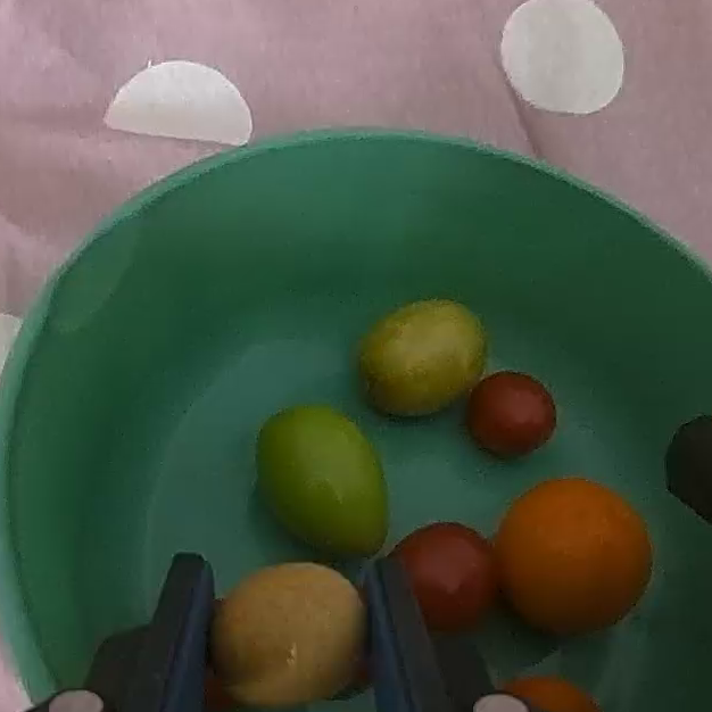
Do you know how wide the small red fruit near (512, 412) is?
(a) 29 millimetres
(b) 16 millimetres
a
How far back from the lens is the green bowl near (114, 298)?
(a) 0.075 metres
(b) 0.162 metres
b
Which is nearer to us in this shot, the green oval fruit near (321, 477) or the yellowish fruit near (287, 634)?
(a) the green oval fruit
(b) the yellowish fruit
b
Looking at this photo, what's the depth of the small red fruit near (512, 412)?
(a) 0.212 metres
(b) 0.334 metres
a
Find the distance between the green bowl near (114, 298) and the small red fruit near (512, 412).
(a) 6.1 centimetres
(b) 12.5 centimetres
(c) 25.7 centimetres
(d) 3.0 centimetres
b
